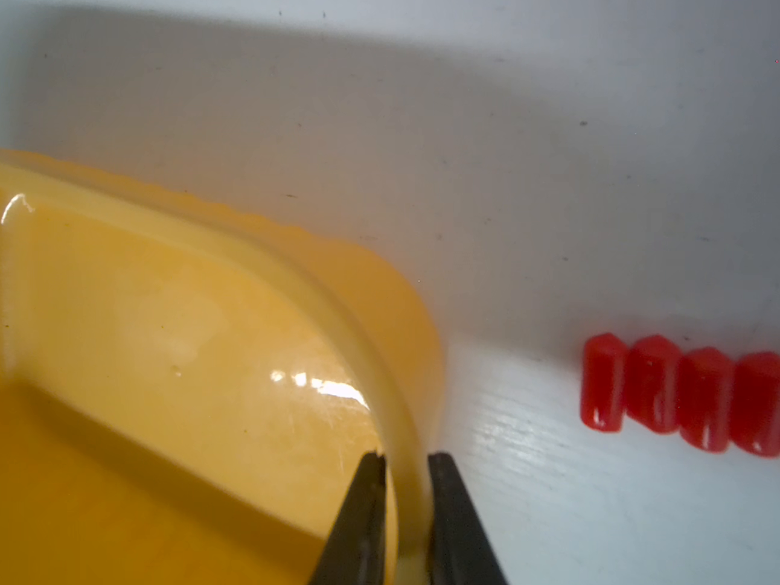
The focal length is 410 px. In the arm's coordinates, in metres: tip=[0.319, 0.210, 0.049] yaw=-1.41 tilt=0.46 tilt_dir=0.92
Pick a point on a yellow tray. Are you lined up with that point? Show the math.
Yellow tray: at (115, 370)
Spot straight below the gripper: (440, 391)
Gap right in the image ≈ -0.151 m
Gap up in the image ≈ -0.016 m (measured in the arm's xy plane; from this camera angle, the point appears above the landing spot)
Image right, in the arm's axes = (cos(yaw), sin(yaw)) = (cos(-1.41), sin(-1.41)) = (0.160, -0.987)
Image up, in the arm's axes = (-sin(yaw), cos(yaw)) = (0.987, 0.160)
Move = gap right × image right + gap up × image up = -0.151 × (0.160, -0.987) + (-0.016) × (0.987, 0.160) = (-0.040, 0.146) m
Target = tip + move = (0.319, 0.210) + (-0.040, 0.146) = (0.279, 0.356) m
Distance to move = √((-0.040)² + 0.146²) = 0.151 m
Lined up (within 0.02 m)? 0.151 ≥ 0.02, so no
